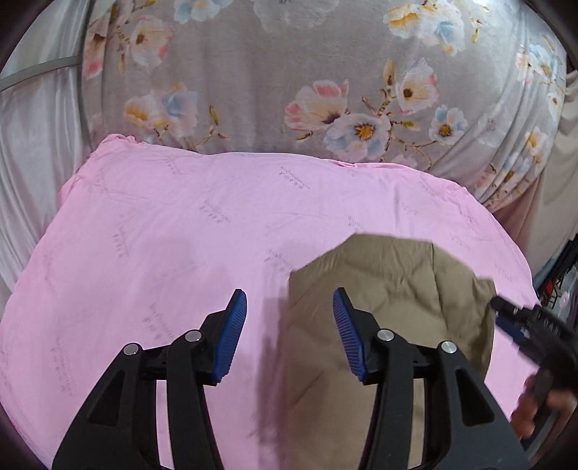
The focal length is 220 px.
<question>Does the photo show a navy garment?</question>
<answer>No</answer>
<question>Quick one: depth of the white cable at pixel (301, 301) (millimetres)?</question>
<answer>I can't answer that: there isn't a white cable in the photo.</answer>
<question>is there a pink sheet here</question>
<answer>Yes</answer>
